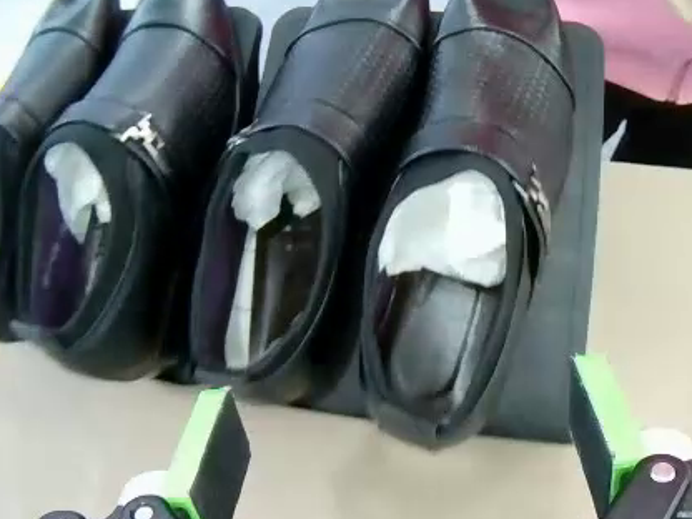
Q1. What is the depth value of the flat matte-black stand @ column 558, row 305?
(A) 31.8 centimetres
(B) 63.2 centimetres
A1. A

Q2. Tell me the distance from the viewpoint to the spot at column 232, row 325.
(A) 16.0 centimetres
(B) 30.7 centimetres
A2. B

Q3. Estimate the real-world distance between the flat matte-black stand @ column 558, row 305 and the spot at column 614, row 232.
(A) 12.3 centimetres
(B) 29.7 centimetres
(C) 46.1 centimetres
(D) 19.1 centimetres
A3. A

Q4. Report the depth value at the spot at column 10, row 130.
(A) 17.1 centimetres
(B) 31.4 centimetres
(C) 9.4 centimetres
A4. B

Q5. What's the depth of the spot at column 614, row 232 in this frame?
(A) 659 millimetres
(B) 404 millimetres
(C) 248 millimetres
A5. B

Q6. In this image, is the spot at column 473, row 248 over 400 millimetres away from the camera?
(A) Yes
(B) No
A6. B

